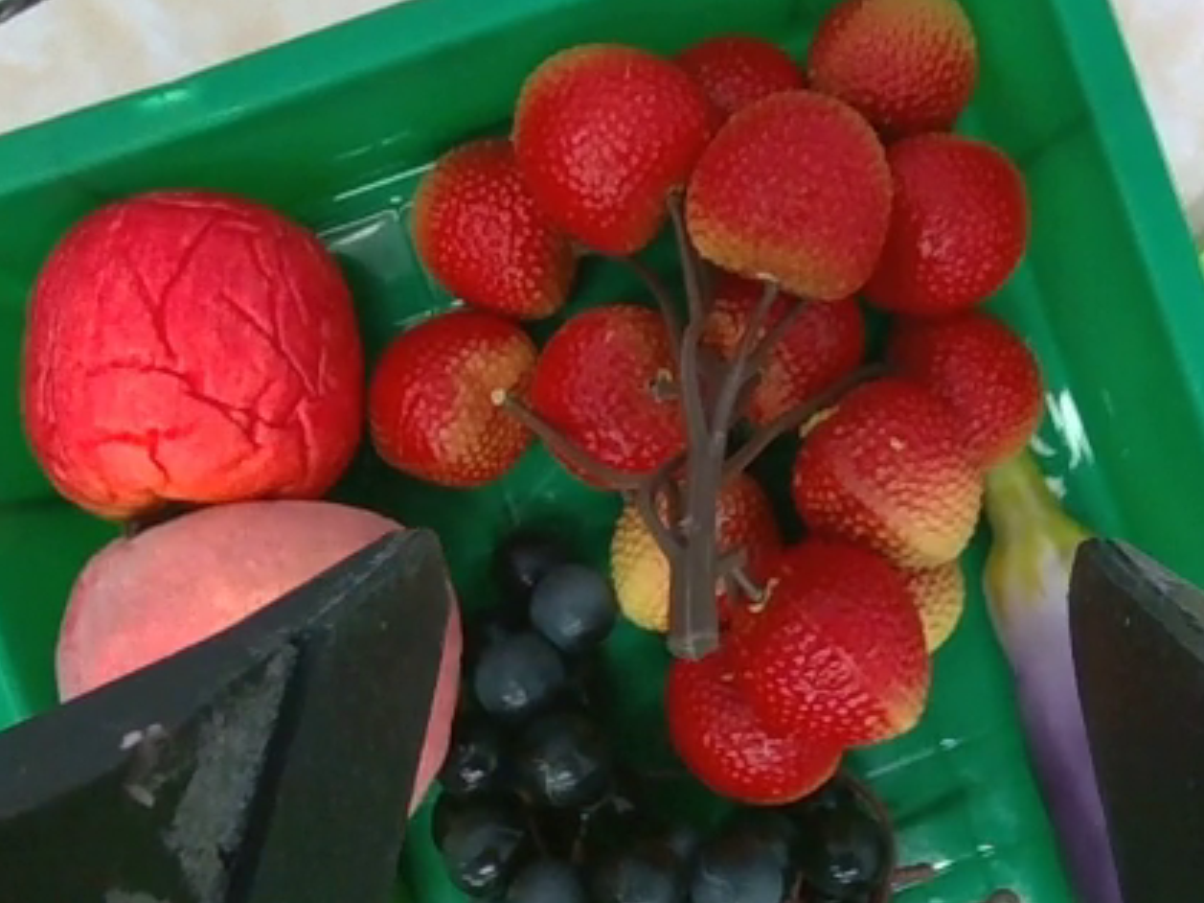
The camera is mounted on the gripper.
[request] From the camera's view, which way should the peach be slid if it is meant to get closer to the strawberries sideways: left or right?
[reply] right
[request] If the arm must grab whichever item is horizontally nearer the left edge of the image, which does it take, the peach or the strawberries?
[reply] the peach
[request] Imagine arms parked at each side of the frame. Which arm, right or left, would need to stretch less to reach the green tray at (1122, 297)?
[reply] right
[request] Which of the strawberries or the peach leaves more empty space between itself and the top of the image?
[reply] the peach
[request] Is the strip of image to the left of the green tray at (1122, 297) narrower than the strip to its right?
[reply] no
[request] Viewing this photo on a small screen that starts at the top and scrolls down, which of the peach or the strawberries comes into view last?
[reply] the peach
